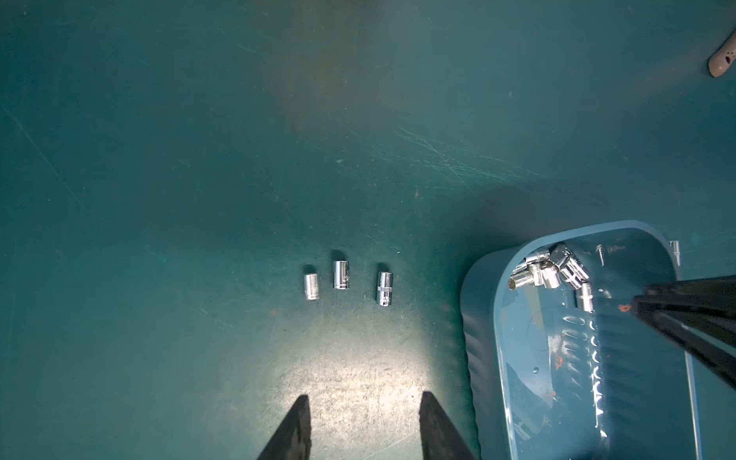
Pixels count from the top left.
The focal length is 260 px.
Question: Depth to the spot at (628,289), please. I need it in cm.
Answer: 22.5 centimetres

Question: Tell me if the spot at (437,59) is farther away than the spot at (420,417).
Answer: Yes

Question: depth from camera for the spot at (609,110)
I need it in cm.
Answer: 26.8 centimetres

Question: From this vantage point, how far off is the spot at (598,324) in cm?
Answer: 24.9 centimetres

Question: I'm wondering how far the spot at (128,47) is from the spot at (420,417). I need it in cm.
Answer: 27.7 centimetres

